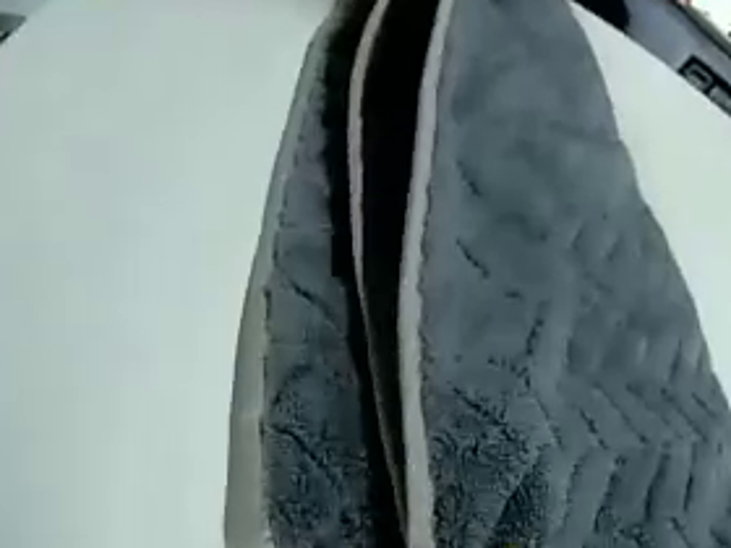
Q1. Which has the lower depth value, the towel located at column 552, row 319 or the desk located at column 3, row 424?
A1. the desk

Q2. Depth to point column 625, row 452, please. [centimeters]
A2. 14.8 cm

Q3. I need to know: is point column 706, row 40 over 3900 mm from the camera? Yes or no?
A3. no

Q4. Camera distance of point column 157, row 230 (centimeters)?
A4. 15.8 cm

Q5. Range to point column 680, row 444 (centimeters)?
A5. 15.9 cm

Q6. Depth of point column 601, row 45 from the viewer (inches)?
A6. 21.6 in

